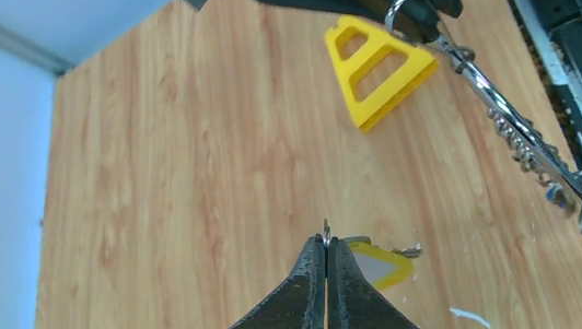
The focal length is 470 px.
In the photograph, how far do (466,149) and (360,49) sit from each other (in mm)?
155

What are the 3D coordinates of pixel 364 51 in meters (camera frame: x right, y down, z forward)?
(0.075, -0.113, 0.479)

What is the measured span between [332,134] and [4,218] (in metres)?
0.540

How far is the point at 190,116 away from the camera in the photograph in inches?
24.81

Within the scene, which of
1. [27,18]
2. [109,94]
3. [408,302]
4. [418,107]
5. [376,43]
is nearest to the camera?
[408,302]

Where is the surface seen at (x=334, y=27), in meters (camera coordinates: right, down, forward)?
(0.048, -0.148, 0.521)

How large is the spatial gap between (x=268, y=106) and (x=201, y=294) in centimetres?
22.3

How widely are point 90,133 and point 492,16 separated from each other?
0.599m

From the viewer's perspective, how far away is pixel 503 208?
0.364 metres

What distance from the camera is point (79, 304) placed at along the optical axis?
636mm

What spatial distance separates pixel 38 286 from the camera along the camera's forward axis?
2.305ft

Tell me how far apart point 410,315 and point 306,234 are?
0.132m

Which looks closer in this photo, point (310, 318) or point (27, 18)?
point (310, 318)

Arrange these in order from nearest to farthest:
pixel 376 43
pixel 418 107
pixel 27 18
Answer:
pixel 418 107 → pixel 376 43 → pixel 27 18

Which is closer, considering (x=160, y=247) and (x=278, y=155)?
(x=278, y=155)

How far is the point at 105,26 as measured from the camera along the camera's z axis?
0.860 meters

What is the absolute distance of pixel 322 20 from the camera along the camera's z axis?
55.0 centimetres

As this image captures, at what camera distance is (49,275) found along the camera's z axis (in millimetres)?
697

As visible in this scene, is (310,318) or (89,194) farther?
(89,194)

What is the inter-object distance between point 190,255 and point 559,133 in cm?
39.8

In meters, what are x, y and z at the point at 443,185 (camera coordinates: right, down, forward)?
(0.132, 0.018, 0.399)

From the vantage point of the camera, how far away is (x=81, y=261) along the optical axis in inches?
26.13

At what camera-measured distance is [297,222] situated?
1.563 ft
